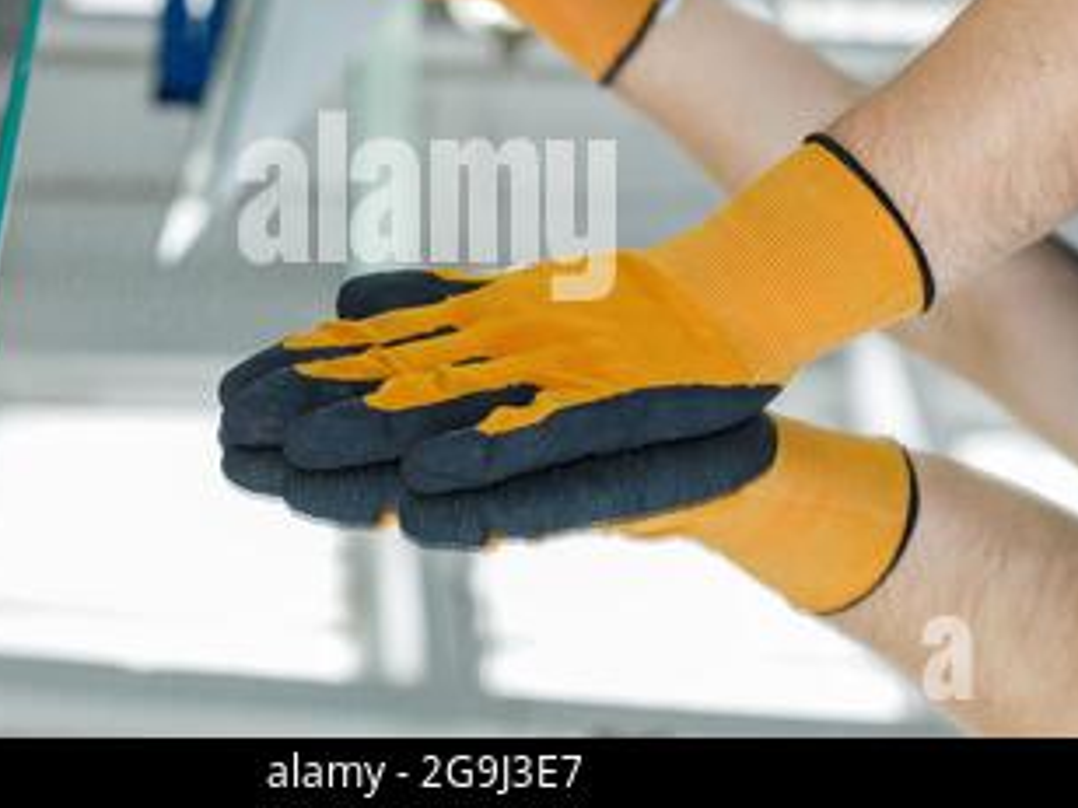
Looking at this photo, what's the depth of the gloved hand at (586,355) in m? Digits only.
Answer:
1.02
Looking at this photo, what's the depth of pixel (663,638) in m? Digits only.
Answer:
1.41
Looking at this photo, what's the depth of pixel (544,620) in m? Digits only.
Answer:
1.46
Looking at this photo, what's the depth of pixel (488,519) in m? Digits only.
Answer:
0.99
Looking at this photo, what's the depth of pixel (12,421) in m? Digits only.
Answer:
1.36
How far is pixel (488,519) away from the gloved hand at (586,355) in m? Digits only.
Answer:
0.07
